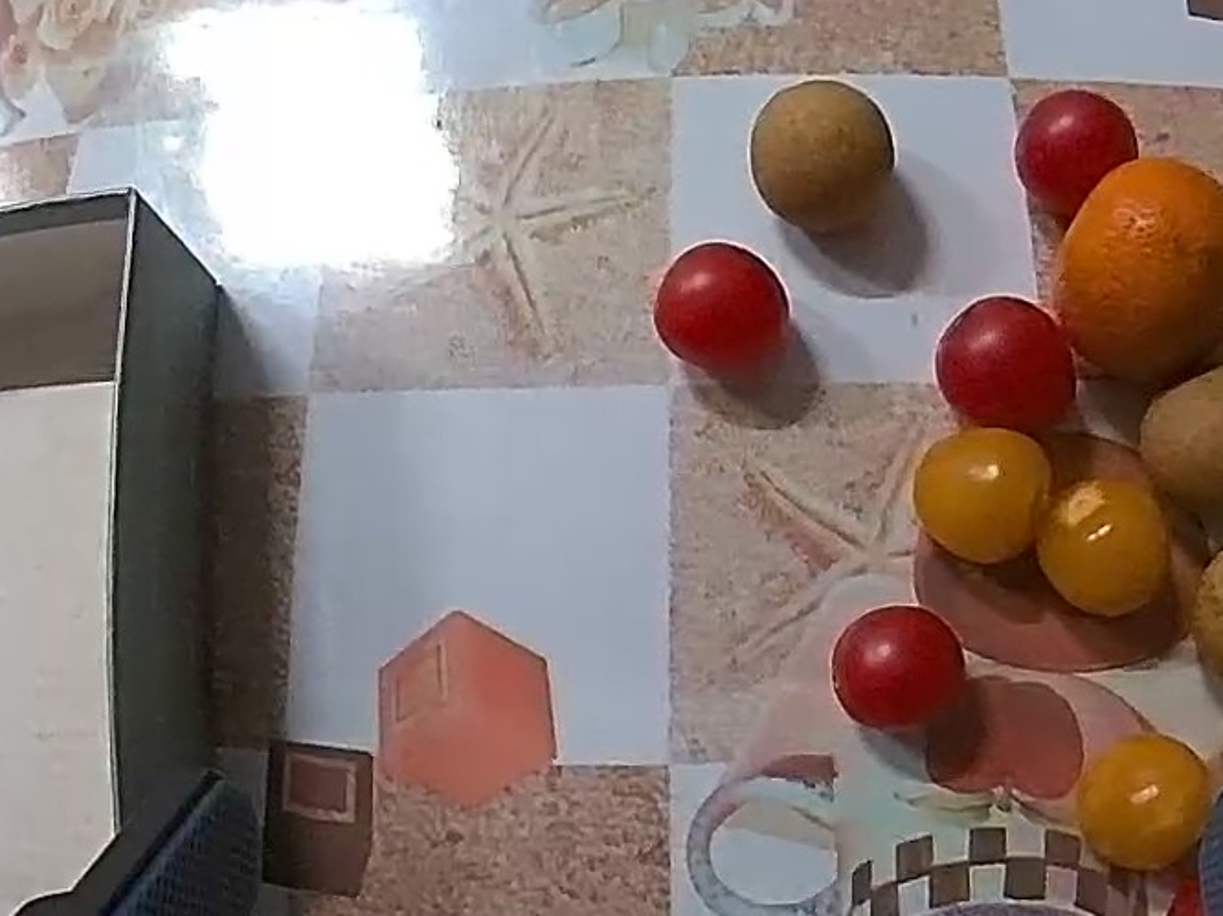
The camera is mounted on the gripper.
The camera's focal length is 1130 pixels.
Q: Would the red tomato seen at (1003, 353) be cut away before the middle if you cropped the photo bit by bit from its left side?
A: no
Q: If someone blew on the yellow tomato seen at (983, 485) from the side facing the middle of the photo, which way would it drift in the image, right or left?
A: right
